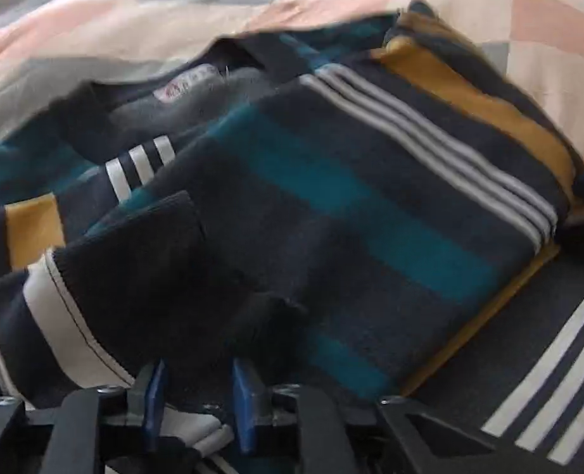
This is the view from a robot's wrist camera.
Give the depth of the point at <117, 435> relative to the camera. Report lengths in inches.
Roughly 3.4 inches.
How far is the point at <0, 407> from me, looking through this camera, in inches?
Roughly 3.0 inches.
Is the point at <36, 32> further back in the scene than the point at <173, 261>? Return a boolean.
True
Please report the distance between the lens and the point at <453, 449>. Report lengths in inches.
Roughly 3.1 inches.
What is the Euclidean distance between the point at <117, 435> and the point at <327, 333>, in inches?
Roughly 3.9 inches.
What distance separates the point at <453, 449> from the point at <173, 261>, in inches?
Roughly 4.7 inches.
